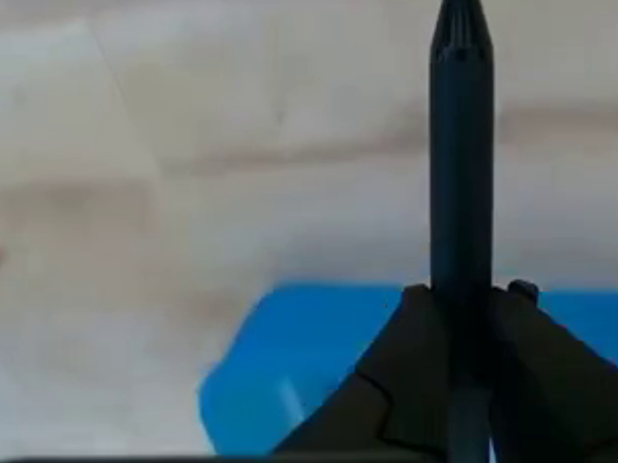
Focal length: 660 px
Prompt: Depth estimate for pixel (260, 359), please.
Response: 6.7 inches

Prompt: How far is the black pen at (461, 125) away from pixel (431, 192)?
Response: 0.5 inches

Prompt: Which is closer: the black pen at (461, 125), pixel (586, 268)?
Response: The black pen at (461, 125)

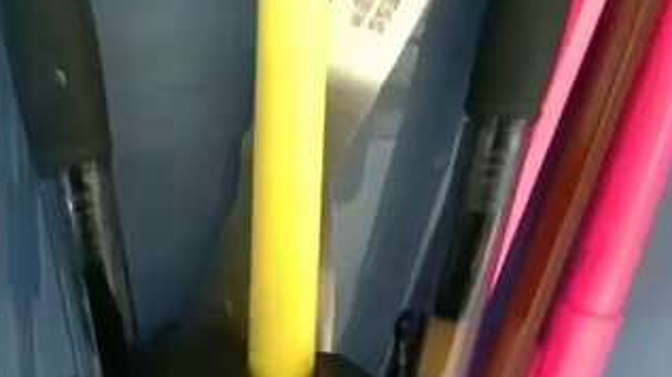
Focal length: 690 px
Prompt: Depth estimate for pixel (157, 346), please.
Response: 4.3 inches

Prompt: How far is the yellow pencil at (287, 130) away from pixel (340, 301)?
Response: 1.4 inches

